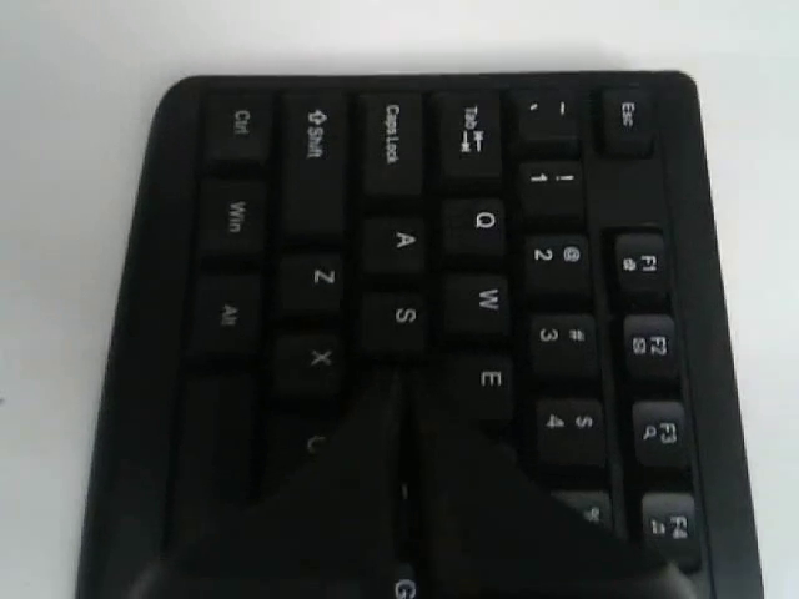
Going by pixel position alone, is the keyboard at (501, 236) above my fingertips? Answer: Yes.
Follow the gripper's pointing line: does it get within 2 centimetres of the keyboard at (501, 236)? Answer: no
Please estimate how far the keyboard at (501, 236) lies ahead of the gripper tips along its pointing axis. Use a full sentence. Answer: The forward distance from the fingertips along the approach axis to the keyboard at (501, 236) is 3.7 centimetres.
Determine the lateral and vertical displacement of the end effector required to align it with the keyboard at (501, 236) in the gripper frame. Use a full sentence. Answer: The sideways and vertical offset from the gripper's axis to the keyboard at (501, 236) is 2.3 centimetres right and 3.1 centimetres up.
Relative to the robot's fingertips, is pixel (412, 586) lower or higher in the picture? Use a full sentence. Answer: In the picture, pixel (412, 586) appears lower than the robot's fingertips.
